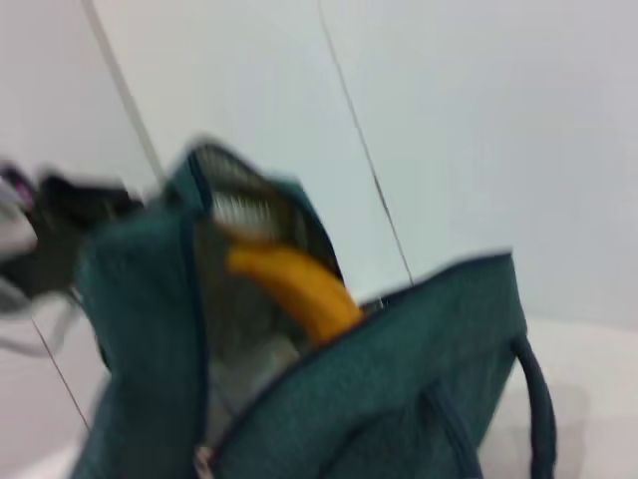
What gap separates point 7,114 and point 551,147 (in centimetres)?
120.0

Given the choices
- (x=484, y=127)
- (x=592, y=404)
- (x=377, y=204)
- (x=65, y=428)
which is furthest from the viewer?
(x=65, y=428)

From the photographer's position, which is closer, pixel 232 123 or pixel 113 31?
pixel 232 123

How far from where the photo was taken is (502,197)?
0.529m

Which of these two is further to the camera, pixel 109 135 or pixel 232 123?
pixel 109 135

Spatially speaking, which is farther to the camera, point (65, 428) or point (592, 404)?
point (65, 428)

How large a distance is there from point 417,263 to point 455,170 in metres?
0.148

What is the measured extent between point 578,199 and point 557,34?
0.124m

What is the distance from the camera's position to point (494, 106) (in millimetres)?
493

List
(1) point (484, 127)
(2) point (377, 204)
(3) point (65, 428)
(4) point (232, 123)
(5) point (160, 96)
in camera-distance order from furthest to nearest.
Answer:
(3) point (65, 428) → (5) point (160, 96) → (4) point (232, 123) → (2) point (377, 204) → (1) point (484, 127)

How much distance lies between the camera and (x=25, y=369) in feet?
4.401

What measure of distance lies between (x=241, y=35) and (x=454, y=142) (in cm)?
37.4

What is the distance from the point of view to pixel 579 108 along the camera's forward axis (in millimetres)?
434

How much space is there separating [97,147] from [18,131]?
0.520 ft

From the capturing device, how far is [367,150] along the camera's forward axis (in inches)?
26.09

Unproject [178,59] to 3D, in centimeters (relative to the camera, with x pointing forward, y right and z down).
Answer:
(100.4, -24.3, -30.1)

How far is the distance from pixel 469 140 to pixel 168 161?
0.912 m

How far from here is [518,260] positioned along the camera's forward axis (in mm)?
547

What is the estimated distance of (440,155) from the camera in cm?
57.0

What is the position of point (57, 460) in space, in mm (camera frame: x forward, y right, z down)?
(733, -323, 263)

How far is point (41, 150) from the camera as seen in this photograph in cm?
131.9

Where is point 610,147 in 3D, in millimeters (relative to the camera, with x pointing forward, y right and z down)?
(428, 200, -66)

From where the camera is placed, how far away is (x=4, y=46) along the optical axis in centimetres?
127.7
